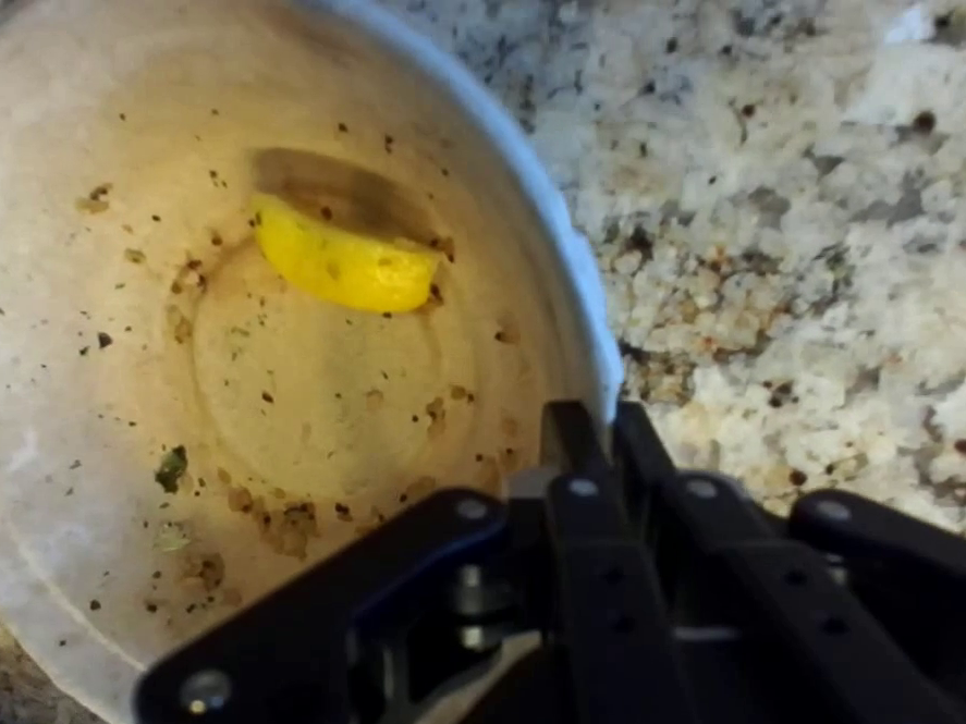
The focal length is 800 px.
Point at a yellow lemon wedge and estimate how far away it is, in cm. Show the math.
Position in the image: (346, 266)
Endpoints: (255, 232), (430, 292)
Apparent size = sqrt((430 - 255)^2 + (292 - 232)^2) = 185 px
True size ≈ 5.2 cm
Distance from the camera = focal length * true size / apparent size = 800 * 5.2 / 185 = 22.5 cm
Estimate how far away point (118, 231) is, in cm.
22.8
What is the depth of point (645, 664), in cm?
8.1
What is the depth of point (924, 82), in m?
0.185
